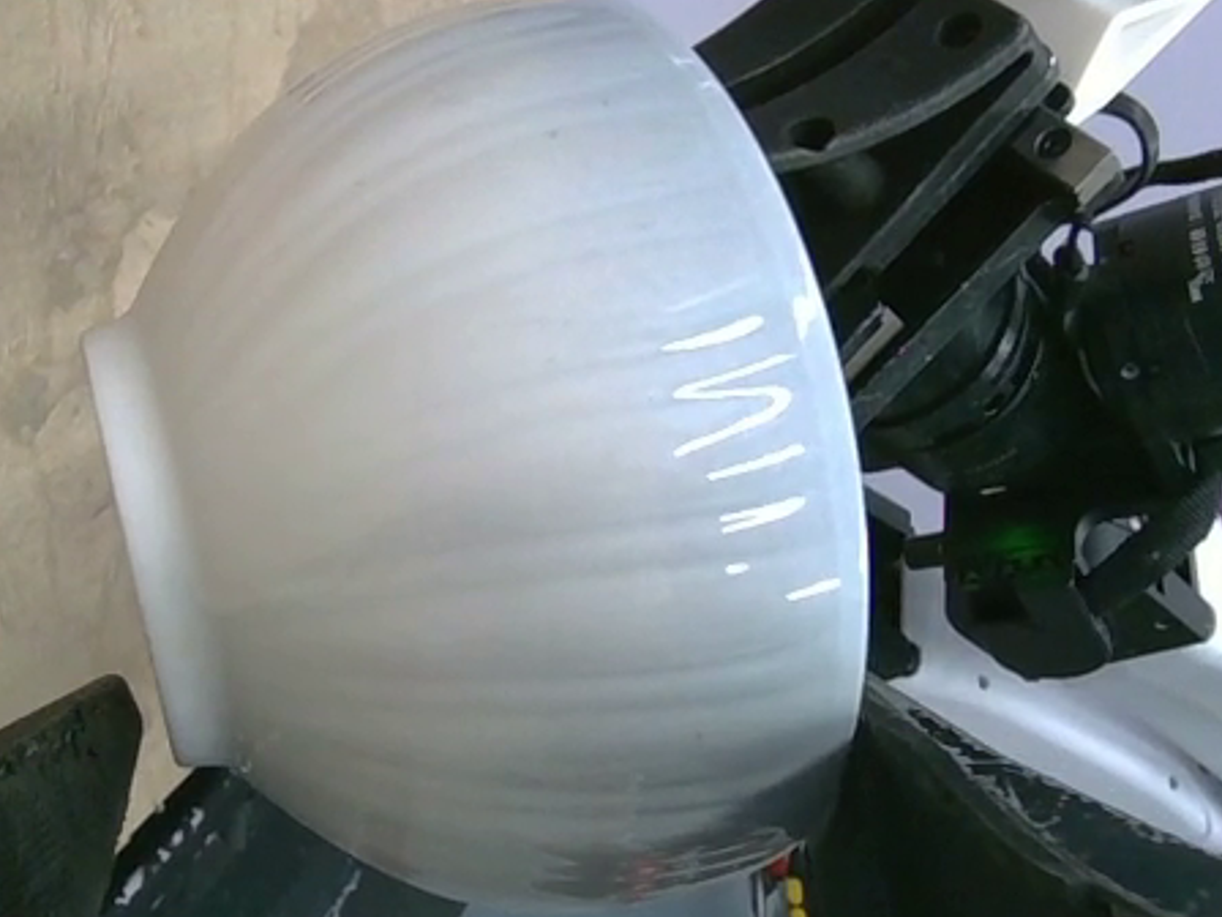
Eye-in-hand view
please estimate depth for the glossy white bowl at (473, 399) 10.6 cm
open gripper how much for the glossy white bowl at (473, 399)? 7.3 cm
